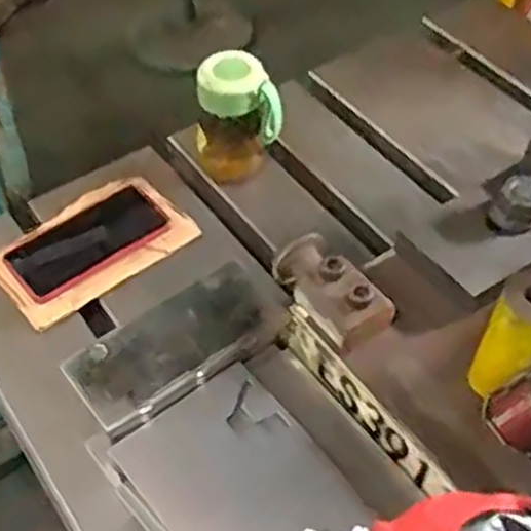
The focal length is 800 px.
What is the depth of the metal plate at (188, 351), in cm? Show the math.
Edges: (89, 409), (275, 291)
Physical span across the line of sight ≈ 16.5 cm
Span in the image = √((275 - 89)² + (409 - 291)²) = 220 px
Depth = focal length · physical span / span in the image = 800 · 16.5 / 220 = 60.0 cm
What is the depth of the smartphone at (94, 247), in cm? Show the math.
Edges: (18, 280), (153, 199)
Physical span across the line of sight ≈ 16.1 cm
Span in the image = √((153 - 18)² + (280 - 199)²) = 157 px
Depth = focal length · physical span / span in the image = 800 · 16.1 / 157 = 82.0 cm
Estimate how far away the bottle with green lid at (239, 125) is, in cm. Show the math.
Edges: (237, 49), (241, 182)
Physical span across the line of sight ≈ 13.8 cm
Span in the image = √((241 - 237)² + (182 - 49)²) = 133 px
Depth = focal length · physical span / span in the image = 800 · 13.8 / 133 = 83.0 cm
